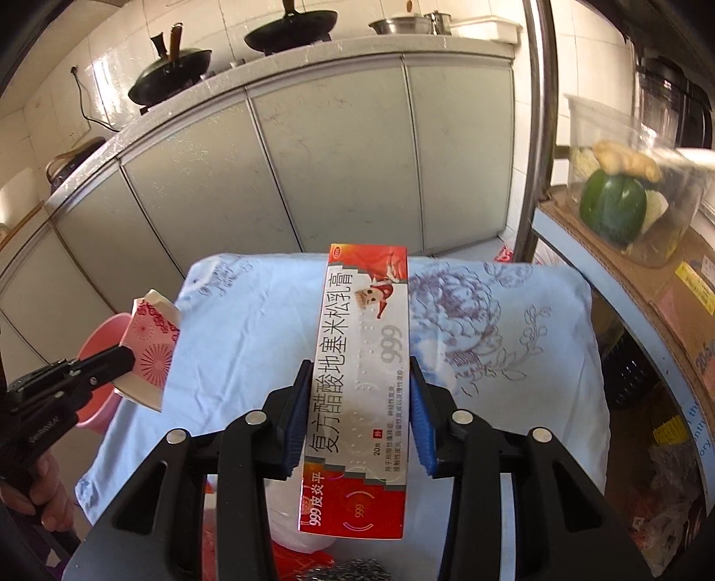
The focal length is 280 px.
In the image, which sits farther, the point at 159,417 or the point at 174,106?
the point at 174,106

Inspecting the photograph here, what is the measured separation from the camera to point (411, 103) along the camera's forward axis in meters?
0.589

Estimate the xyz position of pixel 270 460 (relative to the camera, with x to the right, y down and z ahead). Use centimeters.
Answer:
(-2.4, 4.6, 6.4)

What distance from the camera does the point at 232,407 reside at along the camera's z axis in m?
0.226

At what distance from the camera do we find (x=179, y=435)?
0.062m

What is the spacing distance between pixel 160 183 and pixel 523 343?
2.709ft

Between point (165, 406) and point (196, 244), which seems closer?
point (165, 406)

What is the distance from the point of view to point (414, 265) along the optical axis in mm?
287

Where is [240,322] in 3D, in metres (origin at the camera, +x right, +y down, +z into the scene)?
(-0.137, 0.032, 0.300)

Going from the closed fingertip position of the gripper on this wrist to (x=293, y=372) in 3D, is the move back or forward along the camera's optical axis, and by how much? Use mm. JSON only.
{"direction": "forward", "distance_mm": 115}

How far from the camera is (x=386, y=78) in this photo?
0.529 meters

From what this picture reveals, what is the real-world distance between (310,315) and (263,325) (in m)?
0.056

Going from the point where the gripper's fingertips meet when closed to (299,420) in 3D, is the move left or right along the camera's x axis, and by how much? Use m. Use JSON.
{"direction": "left", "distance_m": 0.022}

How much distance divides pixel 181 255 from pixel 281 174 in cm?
39.6

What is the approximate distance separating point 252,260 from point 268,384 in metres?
0.179

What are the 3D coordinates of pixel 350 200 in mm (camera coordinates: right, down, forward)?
(-23, -270, 755)

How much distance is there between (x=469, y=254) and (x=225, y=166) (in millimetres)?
892

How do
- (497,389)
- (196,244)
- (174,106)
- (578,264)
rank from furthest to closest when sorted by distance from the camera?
(196,244) → (174,106) → (578,264) → (497,389)

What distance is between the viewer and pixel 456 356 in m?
0.225

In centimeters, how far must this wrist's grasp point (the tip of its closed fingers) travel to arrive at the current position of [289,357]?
14.6

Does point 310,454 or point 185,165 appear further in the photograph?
point 185,165

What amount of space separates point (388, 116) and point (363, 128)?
0.244 ft

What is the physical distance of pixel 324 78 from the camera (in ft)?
1.645

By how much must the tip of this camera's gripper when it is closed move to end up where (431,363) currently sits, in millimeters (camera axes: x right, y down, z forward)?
(62, 22, 97)

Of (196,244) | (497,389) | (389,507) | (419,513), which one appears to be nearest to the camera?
(389,507)

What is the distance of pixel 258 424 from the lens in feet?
0.239

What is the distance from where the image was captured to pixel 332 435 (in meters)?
0.095
